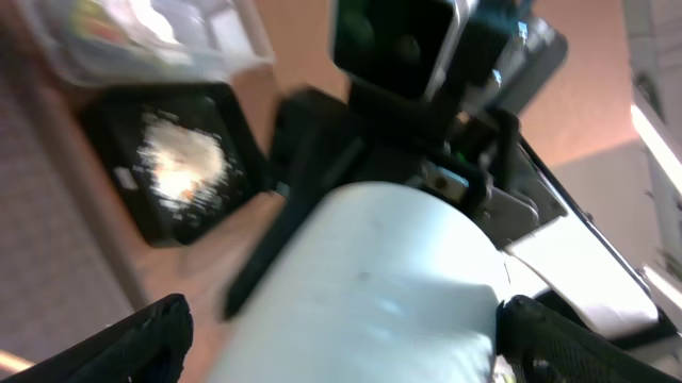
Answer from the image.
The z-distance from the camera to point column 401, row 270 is 8.5 cm.
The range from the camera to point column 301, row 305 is 7.8 cm.
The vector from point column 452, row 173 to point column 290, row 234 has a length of 7.3 cm.
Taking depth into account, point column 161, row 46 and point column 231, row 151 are 19.7 cm apart.
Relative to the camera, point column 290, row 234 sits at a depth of 10.4 cm.
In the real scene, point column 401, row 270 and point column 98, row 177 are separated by 36.9 cm, point to point.
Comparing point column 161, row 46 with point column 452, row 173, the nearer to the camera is point column 452, row 173.
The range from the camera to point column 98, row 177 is 34.4 cm.
